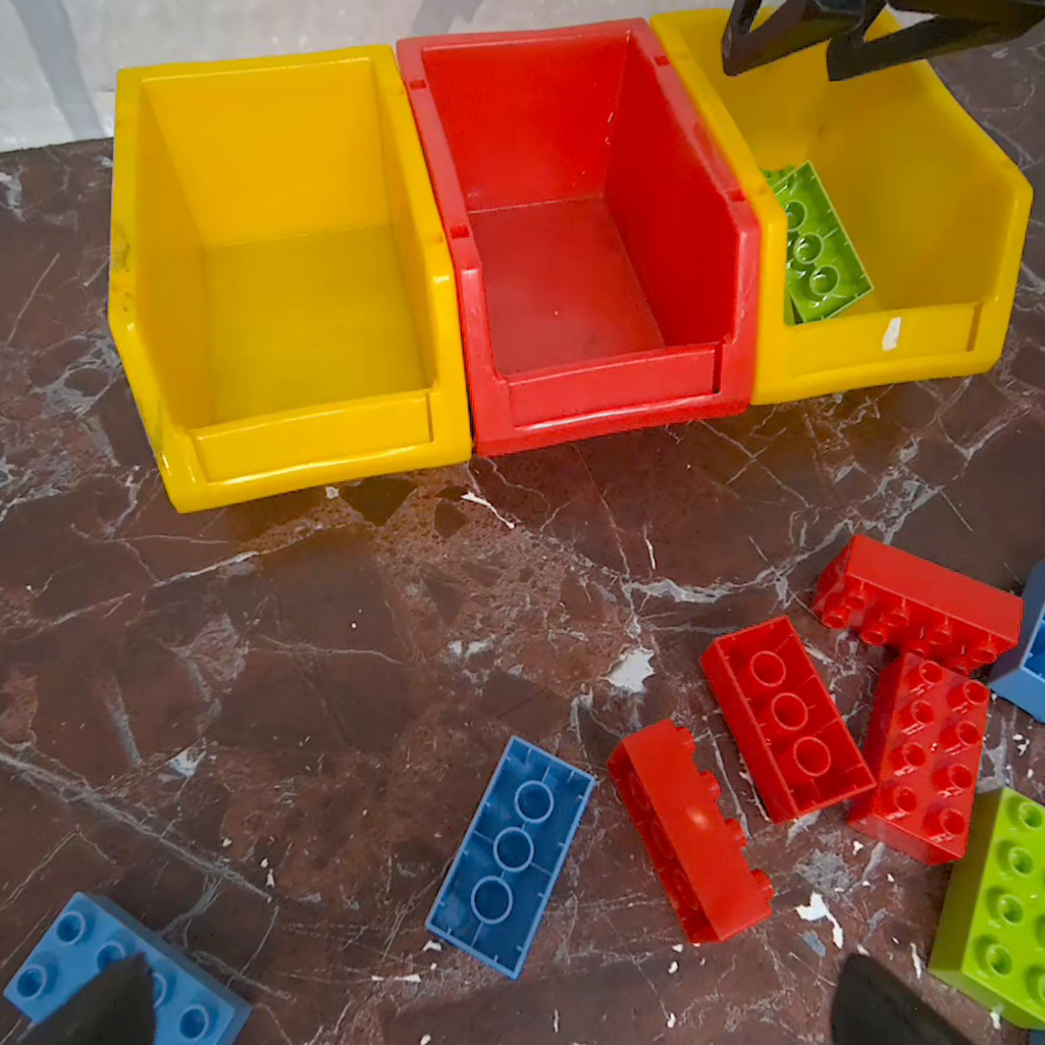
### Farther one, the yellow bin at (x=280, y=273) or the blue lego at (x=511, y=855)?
Farther: the yellow bin

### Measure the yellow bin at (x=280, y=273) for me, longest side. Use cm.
Estimated 18.2 centimeters.

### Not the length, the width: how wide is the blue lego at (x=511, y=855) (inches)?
I'd put it at 1.3 inches.

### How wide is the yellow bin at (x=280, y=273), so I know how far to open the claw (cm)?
That'd be about 12.0 centimeters.

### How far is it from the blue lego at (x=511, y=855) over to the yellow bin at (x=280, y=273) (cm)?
They're about 29.2 centimeters apart.

